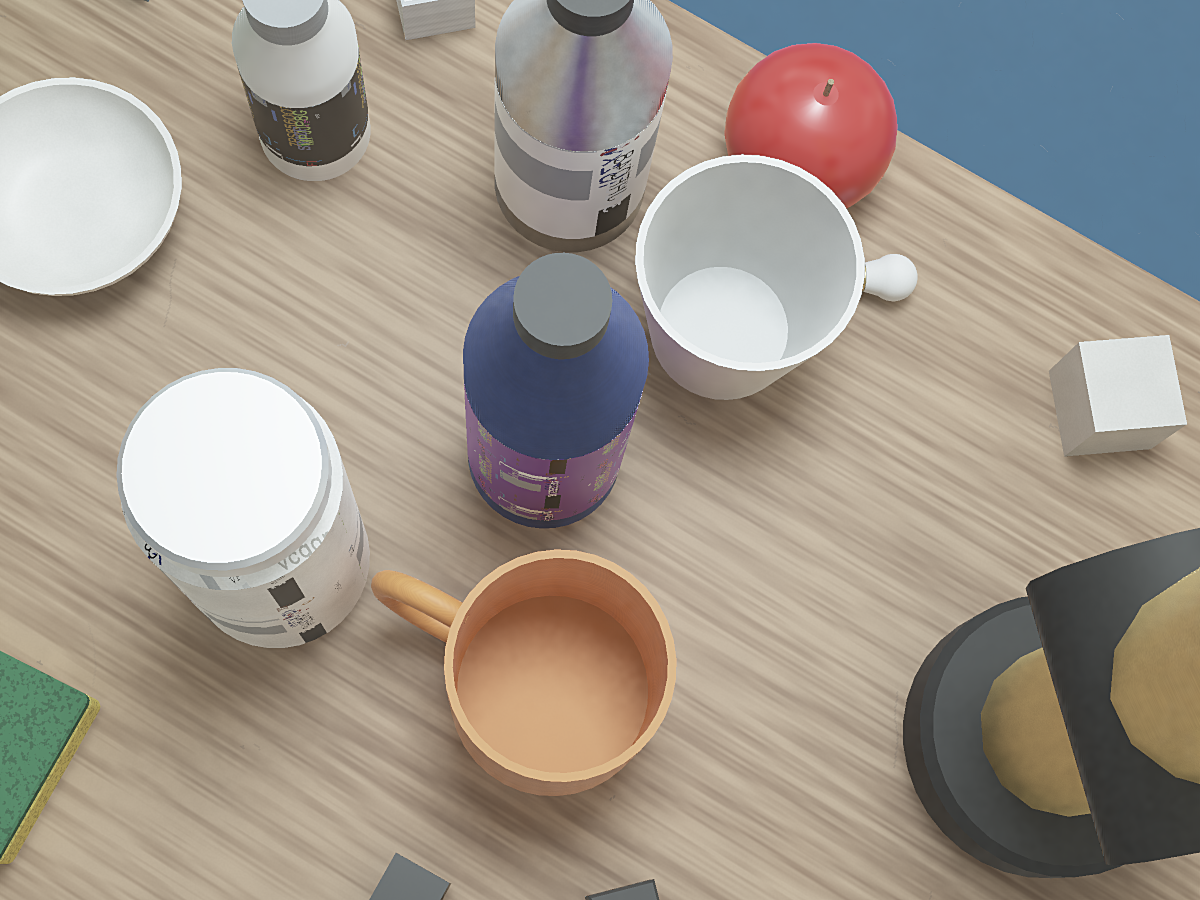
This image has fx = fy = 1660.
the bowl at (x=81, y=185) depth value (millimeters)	691
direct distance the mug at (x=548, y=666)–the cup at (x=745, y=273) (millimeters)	185
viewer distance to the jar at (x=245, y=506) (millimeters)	511
